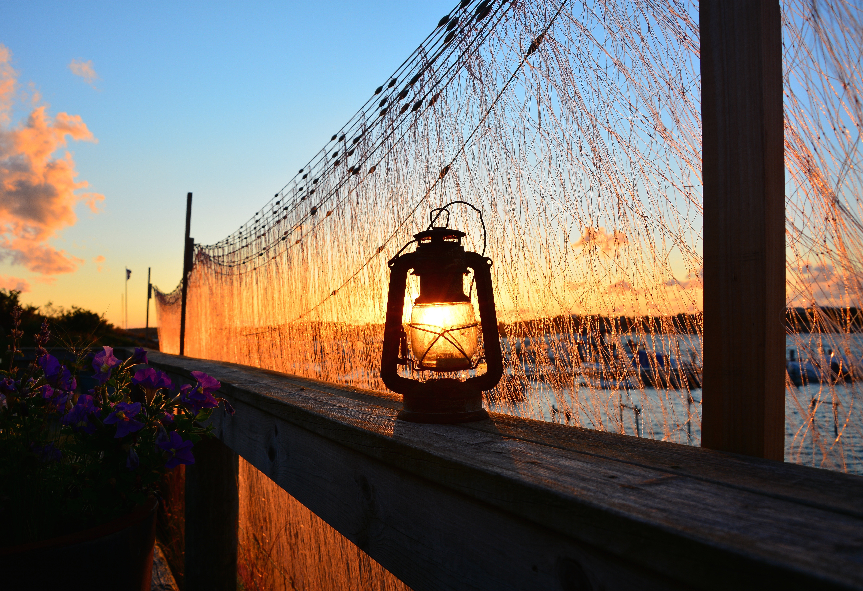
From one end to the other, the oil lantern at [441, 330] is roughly 26.8 centimetres.
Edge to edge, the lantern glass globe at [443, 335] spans 9.0 centimetres.
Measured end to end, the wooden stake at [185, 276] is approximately 104.4 centimetres.
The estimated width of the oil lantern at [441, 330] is 14.2 centimetres.
